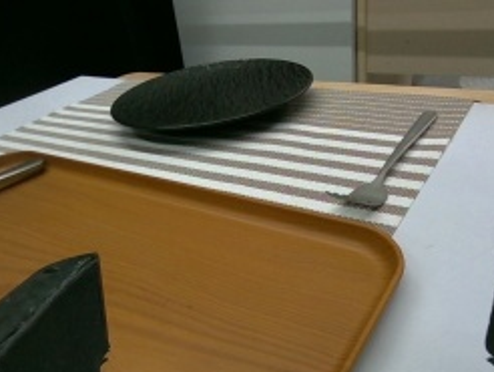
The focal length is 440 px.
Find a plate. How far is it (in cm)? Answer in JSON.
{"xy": [213, 95], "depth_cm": 47.3}
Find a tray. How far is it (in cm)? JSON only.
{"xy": [250, 282], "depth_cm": 22.6}
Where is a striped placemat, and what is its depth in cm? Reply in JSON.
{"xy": [300, 153], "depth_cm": 34.7}
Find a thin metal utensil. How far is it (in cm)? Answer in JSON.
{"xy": [368, 196], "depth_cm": 28.1}
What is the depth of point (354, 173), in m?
0.31
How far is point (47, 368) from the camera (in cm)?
7.0
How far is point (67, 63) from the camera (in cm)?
124.3
